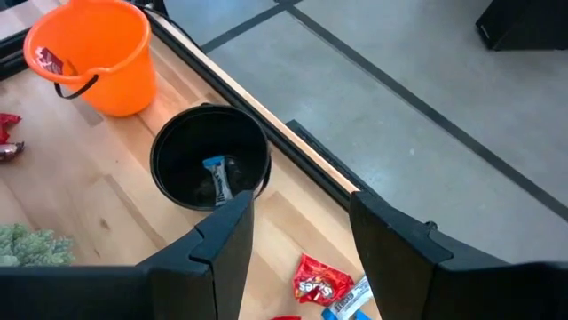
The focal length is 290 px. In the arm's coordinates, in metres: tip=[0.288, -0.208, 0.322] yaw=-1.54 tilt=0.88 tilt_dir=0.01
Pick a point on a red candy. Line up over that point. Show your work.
Red candy: at (322, 284)
Spot straight below the gripper: (286, 290)
Offset right in the image ≈ 0.049 m
Offset up in the image ≈ 0.007 m
Image right, in the arm's axes = (cos(yaw), sin(yaw)) = (cos(-1.54), sin(-1.54)) = (0.031, -1.000)
Image up, in the arm's axes = (-sin(yaw), cos(yaw)) = (1.000, 0.031)
Move = offset right × image right + offset up × image up = 0.049 × (0.031, -1.000) + 0.007 × (1.000, 0.031) = (0.009, -0.049) m
New position = tip + move = (0.288, -0.208) + (0.009, -0.049) = (0.297, -0.257) m
Length of the move = √(0.009² + (-0.049)²) = 0.050 m
Already lined up (within 0.02 m)? 0.050 ≥ 0.02, so no
